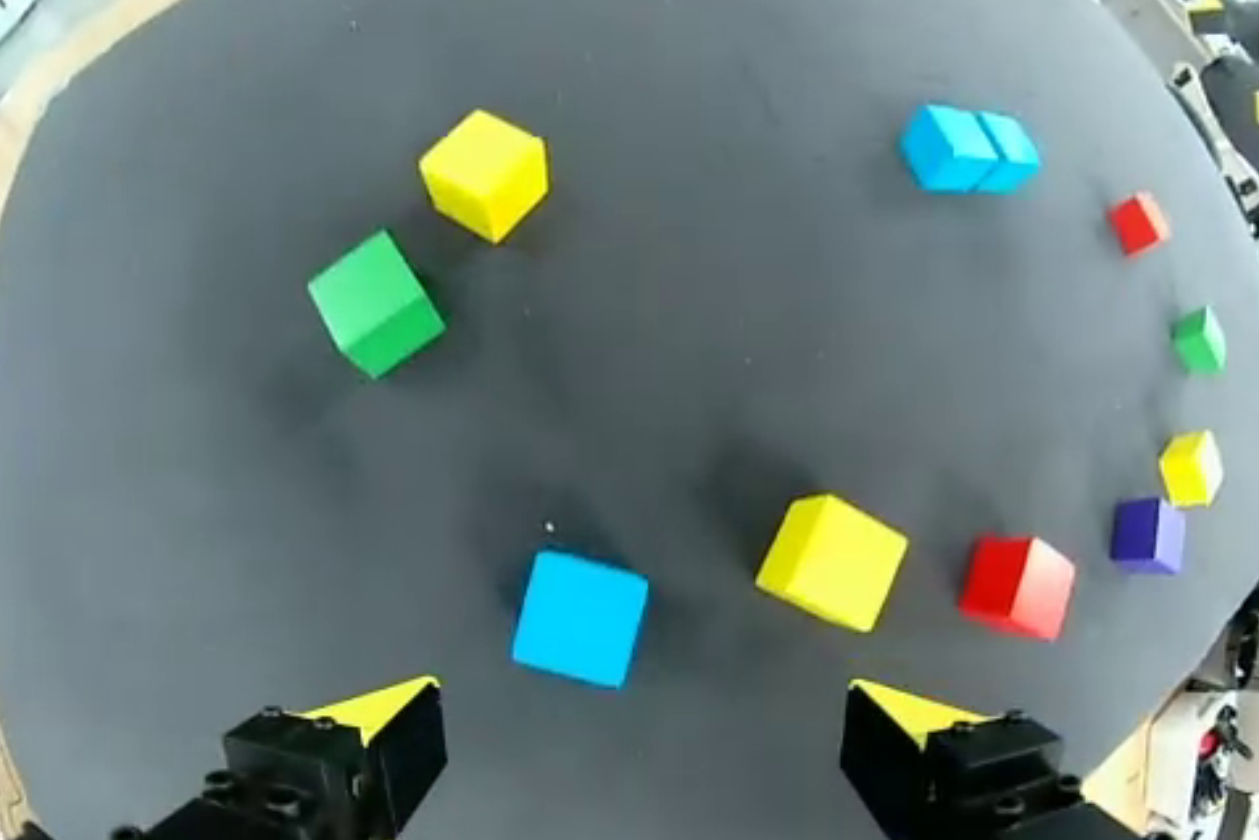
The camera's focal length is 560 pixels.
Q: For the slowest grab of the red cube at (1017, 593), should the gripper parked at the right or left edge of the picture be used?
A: left
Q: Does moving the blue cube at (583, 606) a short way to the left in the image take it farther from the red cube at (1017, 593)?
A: yes
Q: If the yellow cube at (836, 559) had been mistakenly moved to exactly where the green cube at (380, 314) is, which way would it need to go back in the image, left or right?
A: right
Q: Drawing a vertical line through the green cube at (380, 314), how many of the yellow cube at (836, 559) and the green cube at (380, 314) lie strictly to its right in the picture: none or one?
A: one
